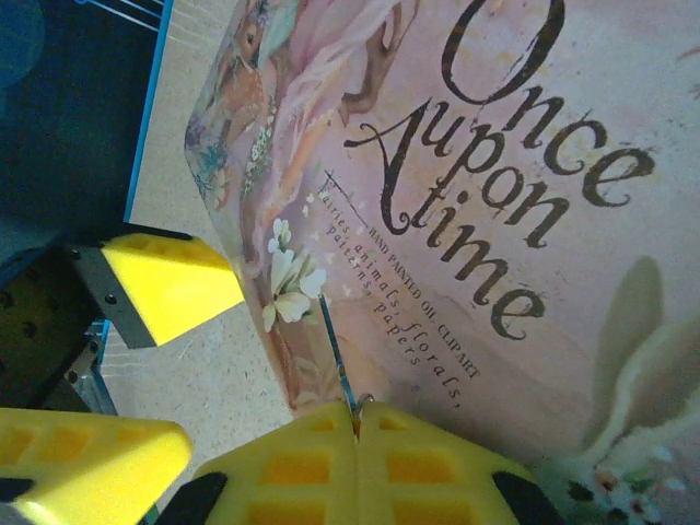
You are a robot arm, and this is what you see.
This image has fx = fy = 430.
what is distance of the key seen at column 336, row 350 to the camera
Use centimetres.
11.7
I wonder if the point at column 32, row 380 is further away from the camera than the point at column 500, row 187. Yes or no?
yes
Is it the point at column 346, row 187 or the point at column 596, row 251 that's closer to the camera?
point at column 596, row 251
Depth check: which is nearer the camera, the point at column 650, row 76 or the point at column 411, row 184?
point at column 650, row 76
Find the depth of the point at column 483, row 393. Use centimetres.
8.3
